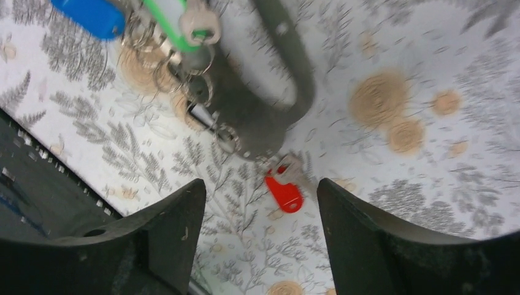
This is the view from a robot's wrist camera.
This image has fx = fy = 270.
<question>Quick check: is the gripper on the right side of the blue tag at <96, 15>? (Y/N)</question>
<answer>Y</answer>
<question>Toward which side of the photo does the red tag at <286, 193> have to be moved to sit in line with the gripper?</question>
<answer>Left</answer>
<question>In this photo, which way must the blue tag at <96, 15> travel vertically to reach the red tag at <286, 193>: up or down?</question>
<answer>Down</answer>
